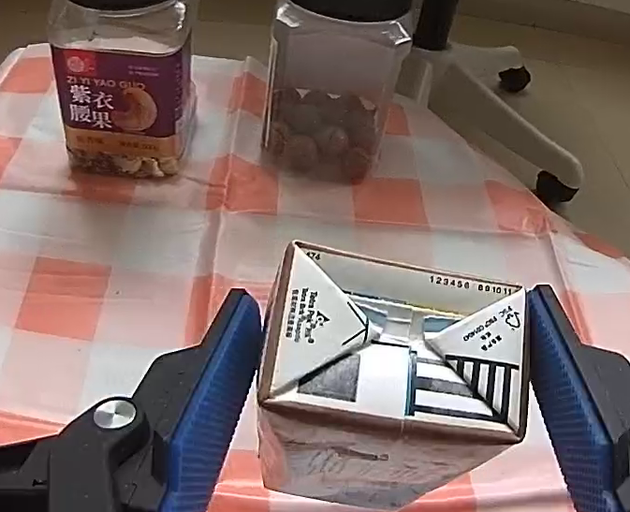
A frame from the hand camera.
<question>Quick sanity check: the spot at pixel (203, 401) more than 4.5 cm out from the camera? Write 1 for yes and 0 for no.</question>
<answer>1</answer>
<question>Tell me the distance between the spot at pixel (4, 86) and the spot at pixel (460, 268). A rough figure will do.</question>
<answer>44 cm.</answer>
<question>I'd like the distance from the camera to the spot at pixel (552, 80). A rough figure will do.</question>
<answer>112 cm.</answer>
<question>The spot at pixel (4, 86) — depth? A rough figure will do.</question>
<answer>48 cm.</answer>
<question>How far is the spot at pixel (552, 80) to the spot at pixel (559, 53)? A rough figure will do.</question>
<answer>14 cm.</answer>
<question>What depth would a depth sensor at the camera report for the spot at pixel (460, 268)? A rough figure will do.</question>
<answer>41 cm.</answer>
